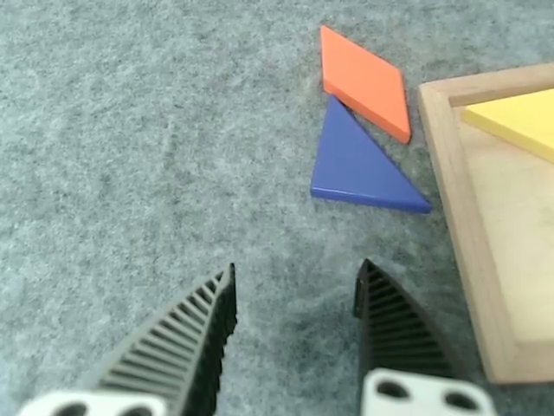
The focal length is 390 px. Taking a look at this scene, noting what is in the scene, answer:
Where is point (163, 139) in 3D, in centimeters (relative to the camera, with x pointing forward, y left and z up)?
(19.4, 5.6, 3.5)

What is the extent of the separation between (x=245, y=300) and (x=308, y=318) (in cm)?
2.7

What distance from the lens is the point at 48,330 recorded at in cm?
17.3

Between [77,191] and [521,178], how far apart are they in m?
0.198

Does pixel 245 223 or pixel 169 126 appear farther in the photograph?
pixel 169 126

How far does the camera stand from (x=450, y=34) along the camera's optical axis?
19.0cm

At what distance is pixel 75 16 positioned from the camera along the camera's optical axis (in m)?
0.234

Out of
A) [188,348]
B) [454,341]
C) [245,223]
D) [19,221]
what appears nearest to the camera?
[188,348]

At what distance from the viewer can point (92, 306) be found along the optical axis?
17.3cm

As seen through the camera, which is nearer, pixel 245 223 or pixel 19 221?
pixel 245 223

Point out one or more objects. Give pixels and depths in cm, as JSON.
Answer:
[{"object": "dark blue triangle", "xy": [359, 168], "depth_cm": 16.2}]

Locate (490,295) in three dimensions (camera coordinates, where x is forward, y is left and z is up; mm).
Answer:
(139, -76, -30)

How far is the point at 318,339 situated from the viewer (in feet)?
0.500

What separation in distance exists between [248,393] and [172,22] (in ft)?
0.635

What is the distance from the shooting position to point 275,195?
0.574ft

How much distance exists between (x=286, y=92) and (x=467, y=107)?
8.1 centimetres

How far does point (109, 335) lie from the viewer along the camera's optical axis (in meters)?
0.167

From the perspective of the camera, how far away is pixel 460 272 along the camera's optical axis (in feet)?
0.486
